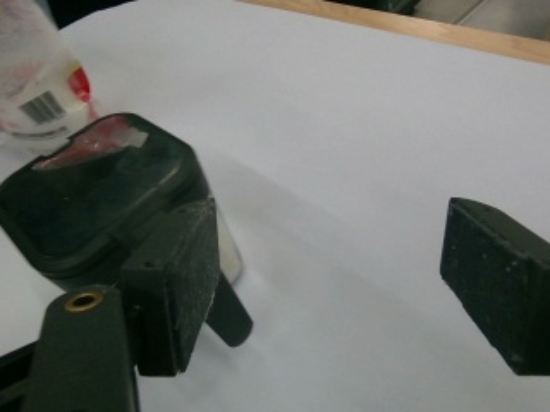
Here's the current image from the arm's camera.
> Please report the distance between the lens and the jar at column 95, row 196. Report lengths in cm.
15.2 centimetres.
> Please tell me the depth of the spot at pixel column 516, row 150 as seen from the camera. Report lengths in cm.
23.4 centimetres.
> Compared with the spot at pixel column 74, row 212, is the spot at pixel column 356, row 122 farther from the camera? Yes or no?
Yes.
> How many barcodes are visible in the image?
One barcode
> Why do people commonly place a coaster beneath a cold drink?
A coaster protects the table from moisture that forms on the outside of the glass.
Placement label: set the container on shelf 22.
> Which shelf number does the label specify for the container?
The label specifies shelf 22.
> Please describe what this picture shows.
A pair of dark gripper jaws is held open above a white surface, with a dark-lidded container and a partly visible package bearing a barcode on the left.
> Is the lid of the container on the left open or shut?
The lid is shut.
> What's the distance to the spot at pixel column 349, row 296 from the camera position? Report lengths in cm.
19.5 centimetres.
